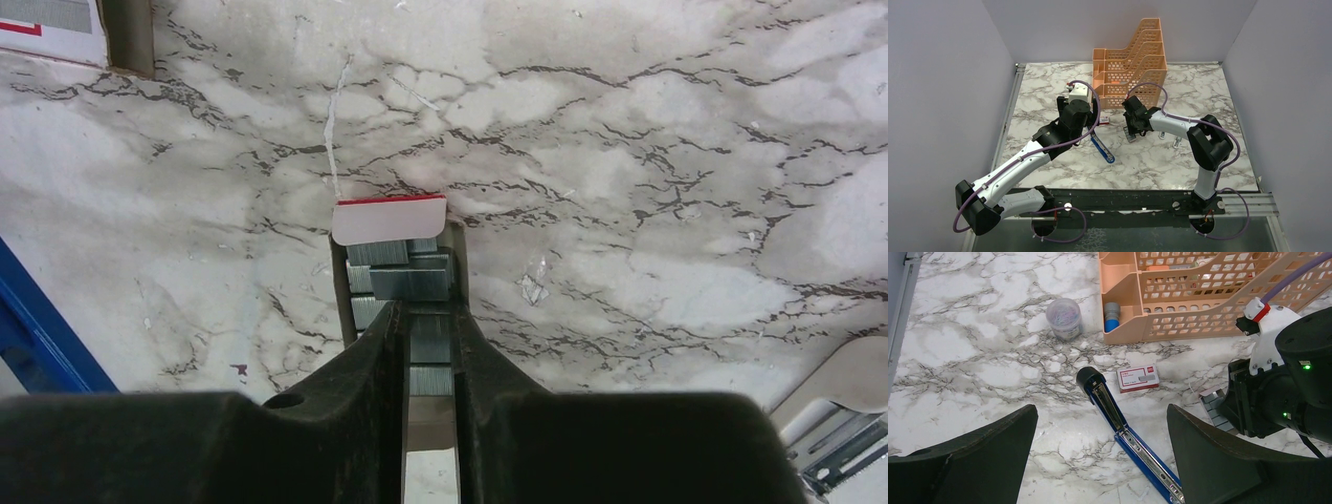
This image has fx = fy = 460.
**Question:** How far is the white marble-patterned table seen at x=628, y=157 located from the spot at pixel x=688, y=485? Answer in mm.
**Answer:** 126 mm

**Question:** Tell me which of the spot at pixel x=403, y=340 and the white marble-patterned table seen at x=628, y=157 is more distant from the lens.
**Answer:** The white marble-patterned table seen at x=628, y=157

**Question:** So how far is the spot at pixel x=631, y=150 from the spot at pixel x=754, y=478? Answer in mm.
**Answer:** 124 mm

**Question:** Work out how far the spot at pixel x=403, y=340 is from the spot at pixel x=585, y=182. Answer in mm.
**Answer:** 76 mm

